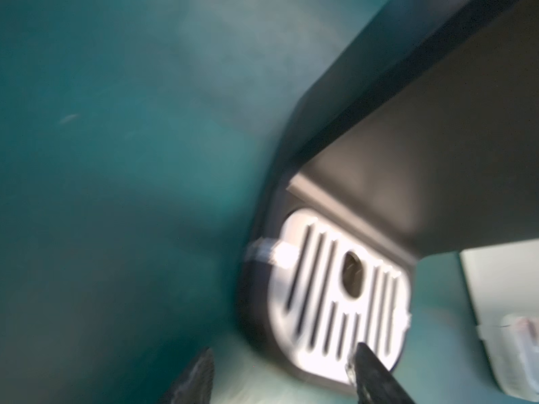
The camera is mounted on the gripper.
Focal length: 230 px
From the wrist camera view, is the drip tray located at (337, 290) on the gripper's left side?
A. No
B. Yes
A
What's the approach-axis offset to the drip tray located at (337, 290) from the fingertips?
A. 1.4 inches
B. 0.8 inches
A
